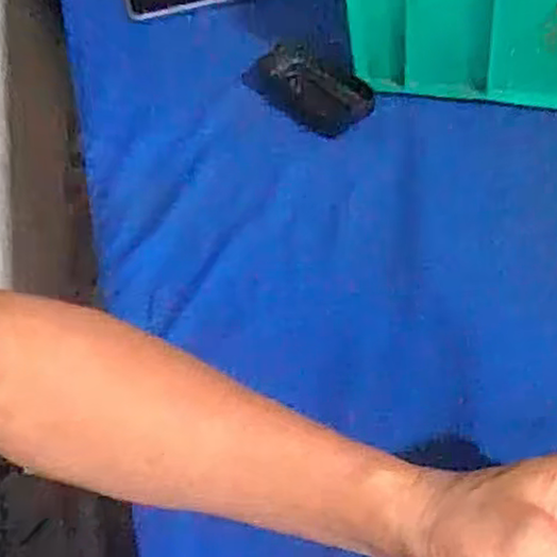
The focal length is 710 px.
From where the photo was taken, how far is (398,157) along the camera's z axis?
0.598 meters

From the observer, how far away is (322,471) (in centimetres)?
34.0

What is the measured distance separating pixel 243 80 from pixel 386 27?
5.32 inches

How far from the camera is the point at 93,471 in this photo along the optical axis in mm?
367

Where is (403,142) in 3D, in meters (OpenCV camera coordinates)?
(0.106, -0.111, 0.600)

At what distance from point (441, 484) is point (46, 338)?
203 mm

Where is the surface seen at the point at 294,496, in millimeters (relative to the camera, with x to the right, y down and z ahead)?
(9, 108, 345)

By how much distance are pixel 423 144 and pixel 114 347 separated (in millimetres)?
336

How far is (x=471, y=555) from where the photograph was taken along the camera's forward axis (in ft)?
0.958

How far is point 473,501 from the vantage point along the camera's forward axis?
30.3 cm

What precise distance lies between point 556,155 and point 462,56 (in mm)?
110

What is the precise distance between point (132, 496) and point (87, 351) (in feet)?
0.262

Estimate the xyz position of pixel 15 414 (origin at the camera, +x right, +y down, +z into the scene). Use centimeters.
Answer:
(-12.3, 6.6, 35.3)

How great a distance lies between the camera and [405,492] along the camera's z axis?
0.323m

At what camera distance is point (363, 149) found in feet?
1.987

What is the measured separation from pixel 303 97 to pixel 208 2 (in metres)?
0.170

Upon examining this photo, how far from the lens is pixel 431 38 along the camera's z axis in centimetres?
57.4

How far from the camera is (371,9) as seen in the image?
0.578 metres
